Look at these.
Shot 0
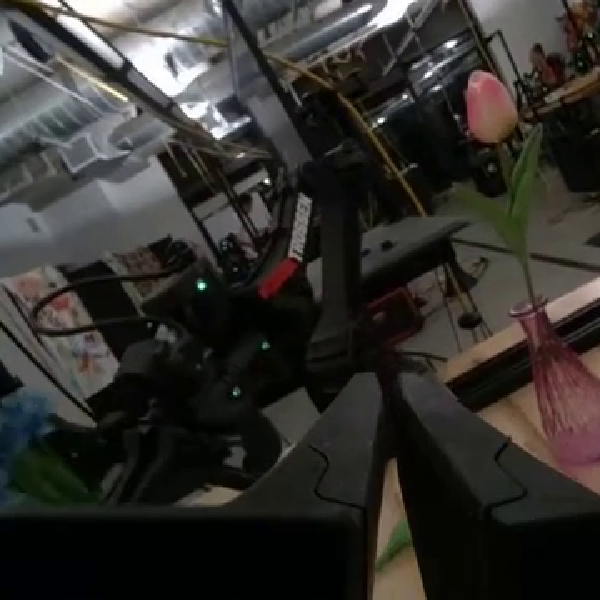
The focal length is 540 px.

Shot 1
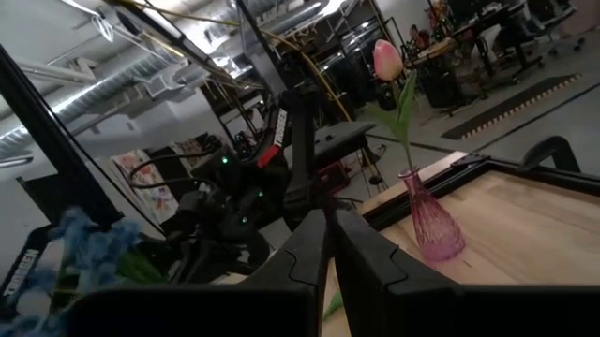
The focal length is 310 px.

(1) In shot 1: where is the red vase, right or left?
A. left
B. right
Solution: B. right
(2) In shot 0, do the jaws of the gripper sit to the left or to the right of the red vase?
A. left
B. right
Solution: A. left
